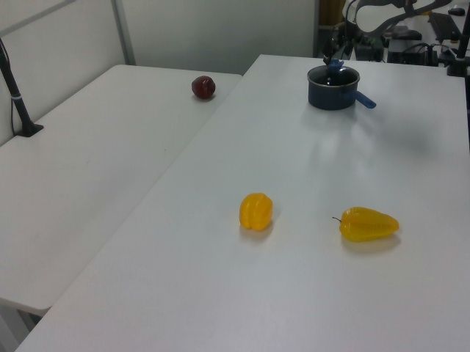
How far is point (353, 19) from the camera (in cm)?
126.8
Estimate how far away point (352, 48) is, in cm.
143.3
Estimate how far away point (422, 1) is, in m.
1.024
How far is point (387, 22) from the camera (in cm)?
110.6
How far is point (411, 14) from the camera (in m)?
1.057
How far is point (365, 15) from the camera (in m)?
1.126
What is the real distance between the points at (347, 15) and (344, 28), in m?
0.049
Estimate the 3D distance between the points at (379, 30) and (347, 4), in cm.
17.6
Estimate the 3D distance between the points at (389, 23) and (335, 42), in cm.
24.0
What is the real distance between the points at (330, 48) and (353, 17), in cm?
11.3
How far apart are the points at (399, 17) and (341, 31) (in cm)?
26.3
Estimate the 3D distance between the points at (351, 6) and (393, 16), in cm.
19.3
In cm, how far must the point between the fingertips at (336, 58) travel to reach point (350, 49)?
5.1
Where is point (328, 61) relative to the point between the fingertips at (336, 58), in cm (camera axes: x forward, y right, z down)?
-3.5, -3.4, 1.9
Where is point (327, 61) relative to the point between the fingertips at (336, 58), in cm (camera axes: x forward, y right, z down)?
-3.5, -3.6, 1.8
